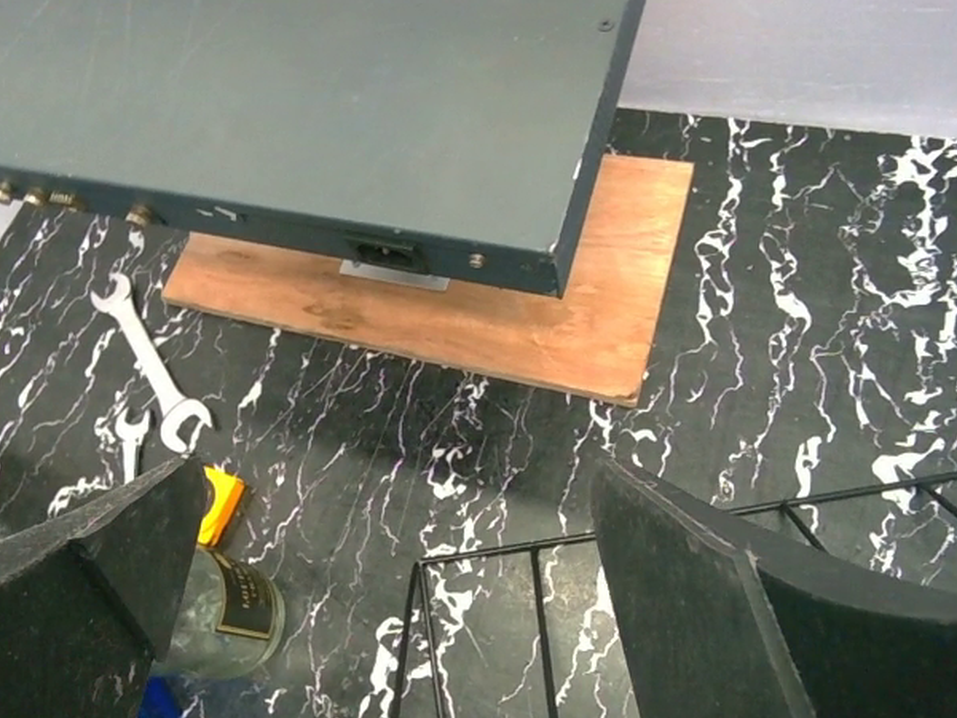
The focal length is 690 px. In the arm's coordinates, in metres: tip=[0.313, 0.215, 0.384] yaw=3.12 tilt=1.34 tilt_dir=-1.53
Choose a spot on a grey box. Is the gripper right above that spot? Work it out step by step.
Grey box: pixel (354, 125)
Going straight down, the gripper lands at: (526, 638)
Gap right in the image ≈ -0.026 m
Gap up in the image ≈ 0.167 m
Image right, in the arm's axes = (cos(yaw), sin(yaw)) = (cos(3.12), sin(3.12)) = (-1.000, 0.022)
Image up, in the arm's axes = (-sin(yaw), cos(yaw)) = (-0.022, -1.000)
Move = gap right × image right + gap up × image up = -0.026 × (-1.000, 0.022) + 0.167 × (-0.022, -1.000) = (0.022, -0.168) m
New position = tip + move = (0.313, 0.215) + (0.022, -0.168) = (0.335, 0.047) m
Length of the move = √(0.022² + (-0.168)²) = 0.169 m
Lined up (within 0.02 m)? 0.169 ≥ 0.02, so no
